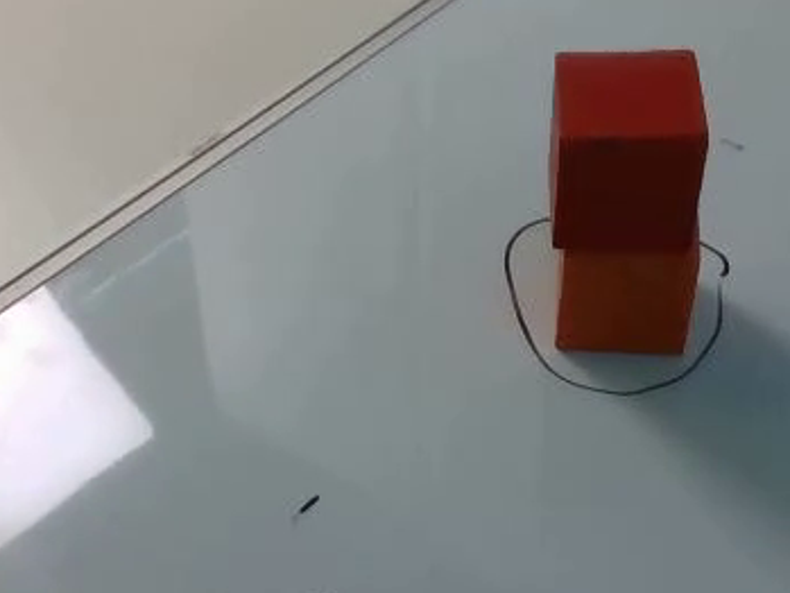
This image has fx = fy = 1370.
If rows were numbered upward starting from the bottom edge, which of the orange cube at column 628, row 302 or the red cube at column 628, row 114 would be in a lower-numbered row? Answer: The orange cube
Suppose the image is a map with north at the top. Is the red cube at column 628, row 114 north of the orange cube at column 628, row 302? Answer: Yes
